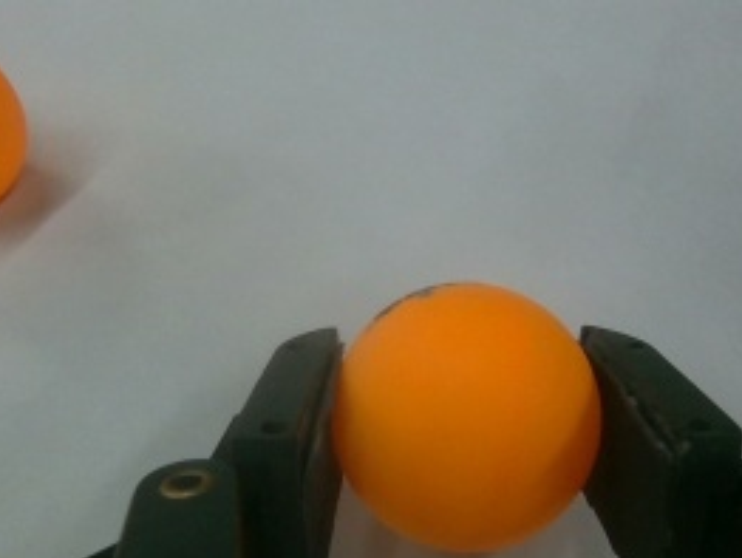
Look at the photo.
**Question:** What gripper opening do I need for the orange ball at [468, 392]? Measure in millimetres. A rough figure will do. Just the number.
**Answer:** 33

**Question:** How far is the orange ball at [468, 392] from me, looking through this camera? Measure in millimetres. A rough figure will do. Just the number.
**Answer:** 67

